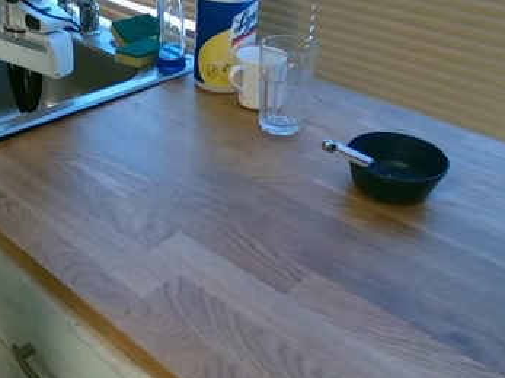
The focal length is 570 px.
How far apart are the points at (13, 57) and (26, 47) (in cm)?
4.3
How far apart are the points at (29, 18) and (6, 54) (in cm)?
11.8
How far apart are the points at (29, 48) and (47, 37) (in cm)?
6.0
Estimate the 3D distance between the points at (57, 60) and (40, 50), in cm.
4.1
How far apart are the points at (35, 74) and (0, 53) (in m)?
0.074
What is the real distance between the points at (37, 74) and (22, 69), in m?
0.032
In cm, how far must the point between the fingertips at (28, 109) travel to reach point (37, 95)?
3.8
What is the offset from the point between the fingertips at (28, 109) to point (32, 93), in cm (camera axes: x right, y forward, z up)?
1.7, -3.3, 2.5
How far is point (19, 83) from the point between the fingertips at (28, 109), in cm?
5.5
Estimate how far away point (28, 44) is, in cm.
96.5
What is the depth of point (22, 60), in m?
0.985
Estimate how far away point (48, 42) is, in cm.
92.3
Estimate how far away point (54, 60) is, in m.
0.936
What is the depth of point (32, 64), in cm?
97.5
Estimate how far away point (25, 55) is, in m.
0.977
